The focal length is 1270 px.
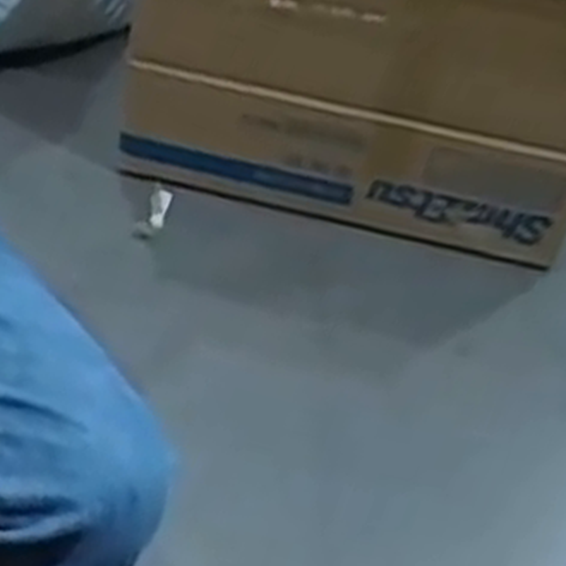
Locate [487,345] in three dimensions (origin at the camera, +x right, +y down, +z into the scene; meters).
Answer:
(0.228, 0.072, 1.457)

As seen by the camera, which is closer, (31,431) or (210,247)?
(31,431)

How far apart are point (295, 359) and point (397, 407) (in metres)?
0.123

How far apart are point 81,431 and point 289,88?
2.724ft

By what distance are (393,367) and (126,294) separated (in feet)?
1.010

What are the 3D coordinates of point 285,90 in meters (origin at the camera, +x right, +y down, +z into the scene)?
(0.001, -0.217, 1.472)

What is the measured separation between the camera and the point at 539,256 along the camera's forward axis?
154.6cm

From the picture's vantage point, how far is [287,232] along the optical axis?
1527mm

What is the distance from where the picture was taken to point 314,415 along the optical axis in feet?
4.605

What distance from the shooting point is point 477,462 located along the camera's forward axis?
1425mm

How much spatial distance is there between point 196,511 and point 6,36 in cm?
68.3

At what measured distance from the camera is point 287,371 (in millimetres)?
1404

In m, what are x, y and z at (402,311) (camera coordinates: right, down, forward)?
(0.132, 0.033, 1.443)

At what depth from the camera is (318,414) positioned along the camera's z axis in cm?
140.4

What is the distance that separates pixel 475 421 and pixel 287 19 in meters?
0.483

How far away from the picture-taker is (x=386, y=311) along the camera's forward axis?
144.5 cm

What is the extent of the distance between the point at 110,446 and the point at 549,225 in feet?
3.045

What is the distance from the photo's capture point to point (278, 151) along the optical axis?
1517mm

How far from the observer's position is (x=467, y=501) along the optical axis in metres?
1.415
